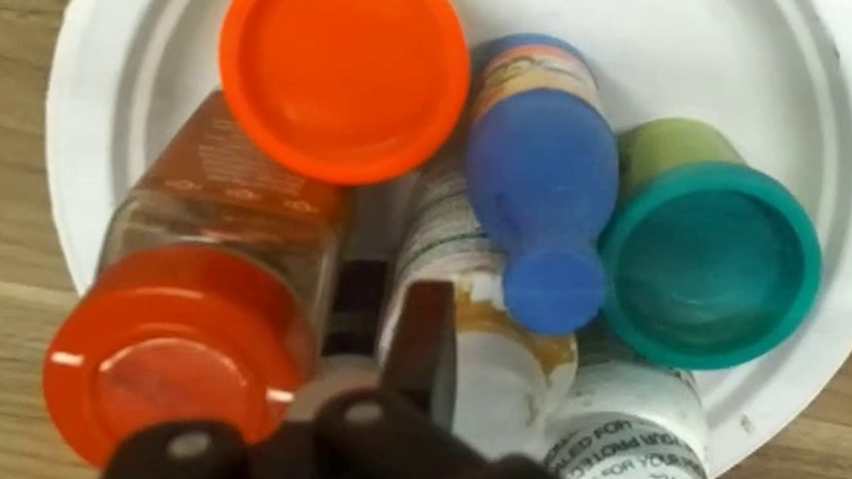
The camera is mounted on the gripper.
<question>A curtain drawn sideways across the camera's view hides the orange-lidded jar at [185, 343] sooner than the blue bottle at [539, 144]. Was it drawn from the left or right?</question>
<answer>left</answer>
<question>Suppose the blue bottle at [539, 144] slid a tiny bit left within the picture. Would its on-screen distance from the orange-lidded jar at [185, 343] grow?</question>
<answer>no</answer>
